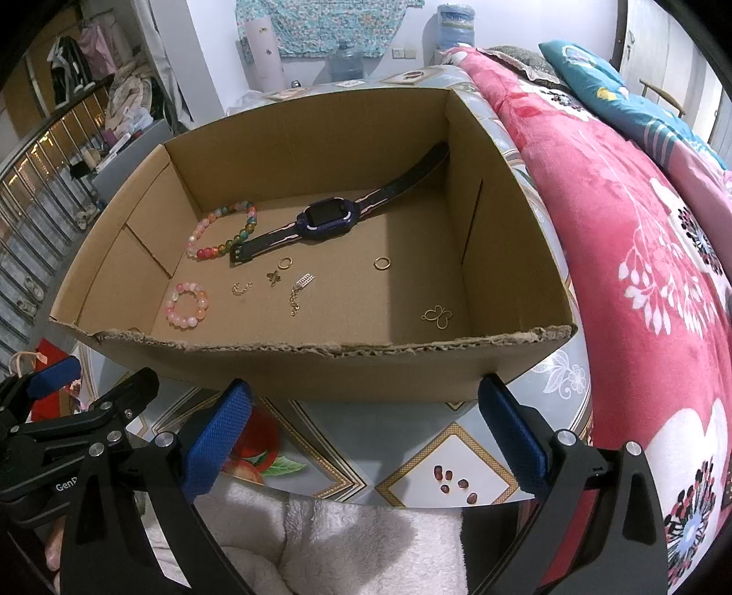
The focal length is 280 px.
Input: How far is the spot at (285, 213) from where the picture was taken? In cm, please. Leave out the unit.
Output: 27.2
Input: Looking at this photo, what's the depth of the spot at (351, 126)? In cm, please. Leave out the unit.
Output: 21.5
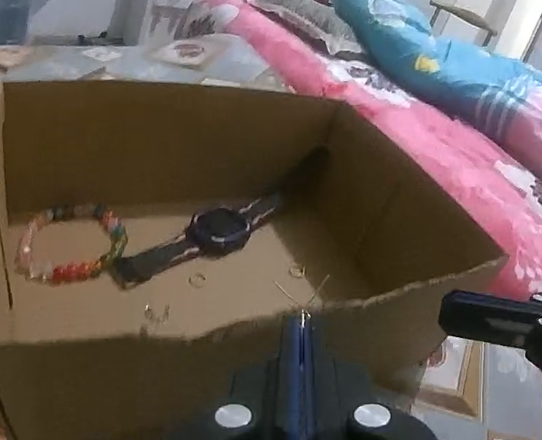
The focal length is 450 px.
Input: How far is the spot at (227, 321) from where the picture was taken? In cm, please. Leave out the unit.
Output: 30.4
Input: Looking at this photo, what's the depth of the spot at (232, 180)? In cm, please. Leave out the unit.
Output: 40.4
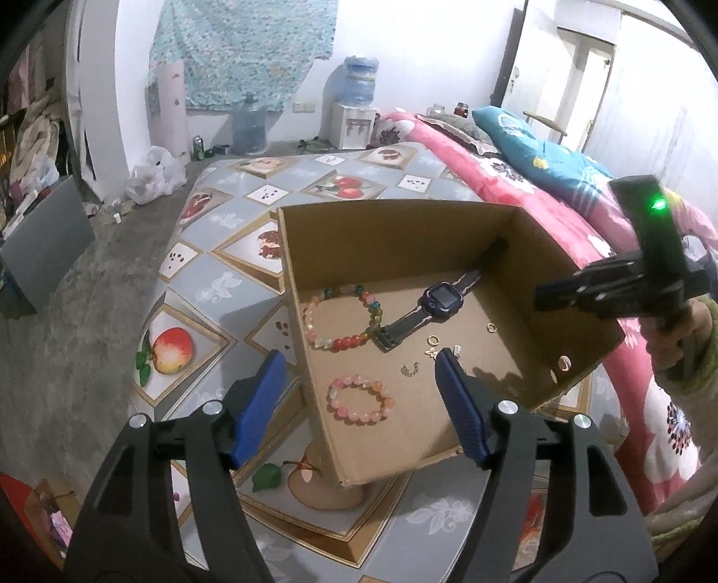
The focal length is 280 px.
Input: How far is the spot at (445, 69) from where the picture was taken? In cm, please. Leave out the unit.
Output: 175.5
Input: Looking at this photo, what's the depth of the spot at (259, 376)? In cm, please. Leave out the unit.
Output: 8.8
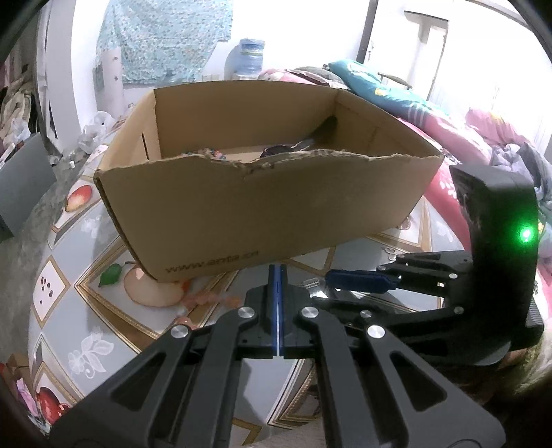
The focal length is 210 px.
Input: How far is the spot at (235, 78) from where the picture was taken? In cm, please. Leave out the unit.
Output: 175.0
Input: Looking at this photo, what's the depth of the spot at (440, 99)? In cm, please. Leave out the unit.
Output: 171.9
